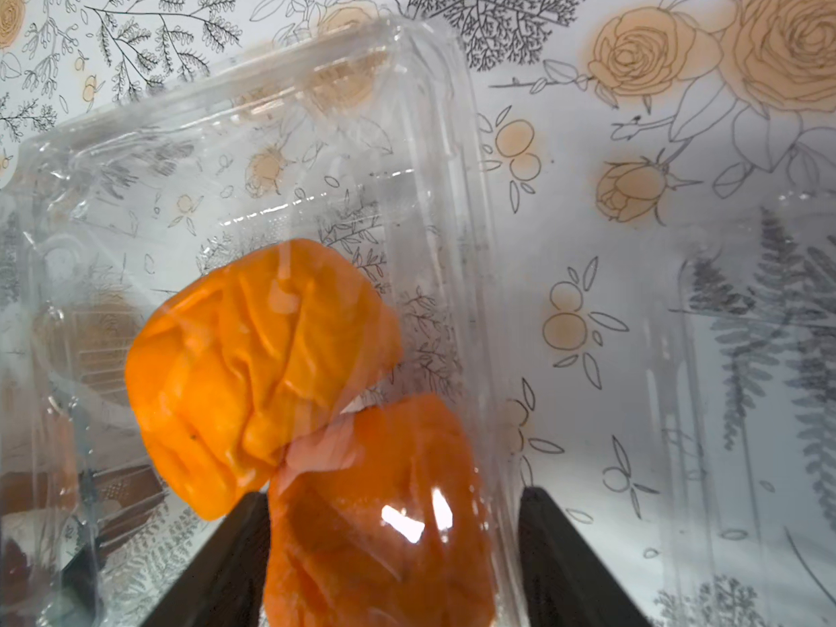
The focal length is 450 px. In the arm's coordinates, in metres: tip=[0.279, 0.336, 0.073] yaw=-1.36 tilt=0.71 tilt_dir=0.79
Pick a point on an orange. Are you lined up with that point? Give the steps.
Orange: pixel (262, 348)
Spot straight below the gripper: (408, 499)
Error right in the image ≈ -0.040 m
Error up in the image ≈ 0.030 m
Image right, in the arm's axes = (cos(yaw), sin(yaw)) = (cos(-1.36), sin(-1.36)) = (0.209, -0.978)
Image up, in the arm's axes = (-sin(yaw), cos(yaw)) = (0.978, 0.209)
Move = error right × image right + error up × image up = -0.040 × (0.209, -0.978) + 0.030 × (0.978, 0.209) = (0.021, 0.045) m
Target = tip + move = (0.279, 0.336) + (0.021, 0.045) = (0.300, 0.381) m
Length of the move = √(0.021² + 0.045²) = 0.050 m
Lined up (within 0.02 m)? 0.050 ≥ 0.02, so no
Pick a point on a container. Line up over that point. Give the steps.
Container: pixel (321, 144)
Spot straight below the gripper: (408, 499)
Error right in the image ≈ -0.061 m
Error up in the image ≈ 0.104 m
Image right, in the arm's axes = (cos(yaw), sin(yaw)) = (cos(-1.36), sin(-1.36)) = (0.209, -0.978)
Image up, in the arm's axes = (-sin(yaw), cos(yaw)) = (0.978, 0.209)
Move = error right × image right + error up × image up = -0.061 × (0.209, -0.978) + 0.104 × (0.978, 0.209) = (0.089, 0.081) m
Target = tip + move = (0.279, 0.336) + (0.089, 0.081) = (0.368, 0.417) m
Length of the move = √(0.089² + 0.081²) = 0.120 m
Lined up already (within 0.02 m)? 0.120 ≥ 0.02, so no
